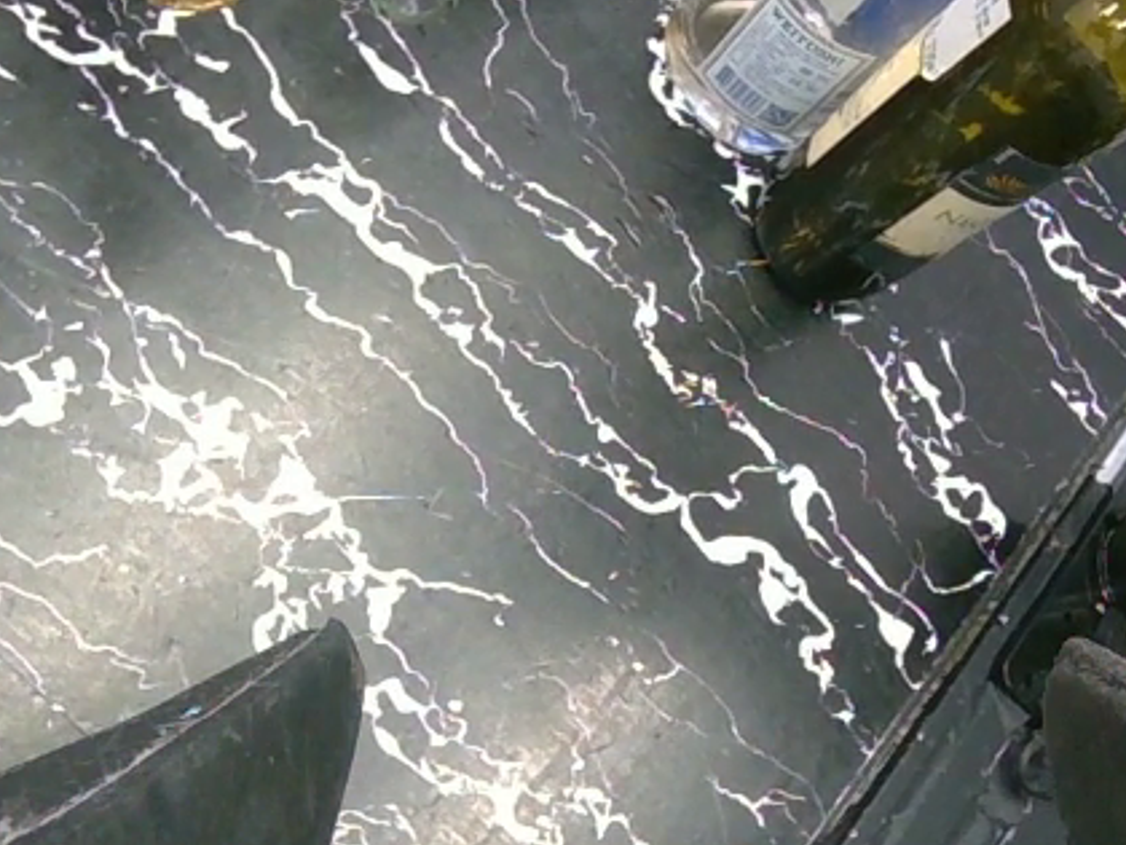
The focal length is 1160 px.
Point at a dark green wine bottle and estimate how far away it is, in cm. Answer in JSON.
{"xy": [1060, 57], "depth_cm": 36.2}
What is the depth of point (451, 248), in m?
0.455
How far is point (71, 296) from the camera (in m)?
0.389
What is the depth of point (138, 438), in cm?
39.0
